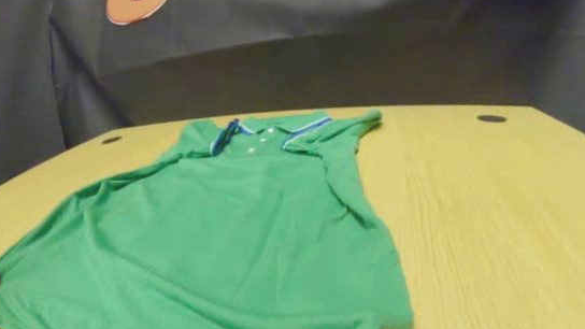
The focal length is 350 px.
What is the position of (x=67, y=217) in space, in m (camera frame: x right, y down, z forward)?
(-0.279, 0.062, 0.347)

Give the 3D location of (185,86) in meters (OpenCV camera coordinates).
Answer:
(-0.286, -0.233, 0.855)

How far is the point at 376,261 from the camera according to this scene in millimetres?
229

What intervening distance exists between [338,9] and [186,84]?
43.2cm

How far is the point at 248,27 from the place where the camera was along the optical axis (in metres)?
0.750

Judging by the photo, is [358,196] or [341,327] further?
[358,196]

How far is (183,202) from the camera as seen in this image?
368 millimetres

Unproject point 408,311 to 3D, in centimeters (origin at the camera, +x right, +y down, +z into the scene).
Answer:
(6.4, 9.6, 17.4)

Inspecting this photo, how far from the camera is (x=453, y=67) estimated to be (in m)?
0.653

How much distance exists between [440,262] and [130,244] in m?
0.271

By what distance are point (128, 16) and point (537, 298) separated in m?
1.093

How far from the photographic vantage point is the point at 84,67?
89.6cm

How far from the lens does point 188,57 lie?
2.673 feet

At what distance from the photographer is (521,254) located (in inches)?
7.80

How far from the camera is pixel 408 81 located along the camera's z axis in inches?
27.72

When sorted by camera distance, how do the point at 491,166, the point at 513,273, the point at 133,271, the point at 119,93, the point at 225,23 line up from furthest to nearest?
1. the point at 119,93
2. the point at 225,23
3. the point at 491,166
4. the point at 133,271
5. the point at 513,273

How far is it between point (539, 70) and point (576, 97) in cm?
11.0

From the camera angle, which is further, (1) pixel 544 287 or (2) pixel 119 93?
(2) pixel 119 93

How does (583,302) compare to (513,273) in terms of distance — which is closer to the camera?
(583,302)

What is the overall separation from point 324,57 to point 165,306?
66.7 centimetres

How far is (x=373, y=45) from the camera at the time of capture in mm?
686

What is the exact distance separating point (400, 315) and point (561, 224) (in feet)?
0.582

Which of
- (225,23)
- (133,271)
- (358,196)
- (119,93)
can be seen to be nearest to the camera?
(133,271)
